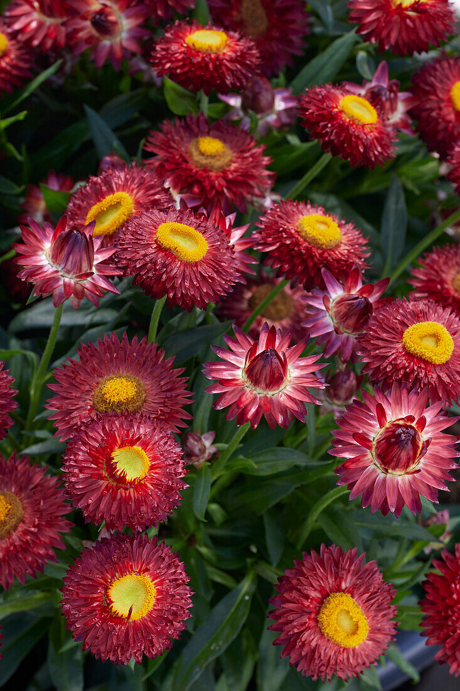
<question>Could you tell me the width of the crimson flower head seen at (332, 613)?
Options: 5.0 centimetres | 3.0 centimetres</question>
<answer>5.0 centimetres</answer>
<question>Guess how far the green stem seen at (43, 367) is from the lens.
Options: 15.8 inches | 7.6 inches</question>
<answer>15.8 inches</answer>
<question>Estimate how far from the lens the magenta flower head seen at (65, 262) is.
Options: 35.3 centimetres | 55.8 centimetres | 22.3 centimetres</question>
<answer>35.3 centimetres</answer>
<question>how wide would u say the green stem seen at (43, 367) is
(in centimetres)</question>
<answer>0.4 centimetres.</answer>
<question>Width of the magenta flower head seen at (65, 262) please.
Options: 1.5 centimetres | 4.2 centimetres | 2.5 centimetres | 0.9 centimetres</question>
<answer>4.2 centimetres</answer>
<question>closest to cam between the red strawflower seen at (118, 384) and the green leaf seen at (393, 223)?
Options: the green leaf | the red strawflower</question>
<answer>the red strawflower</answer>
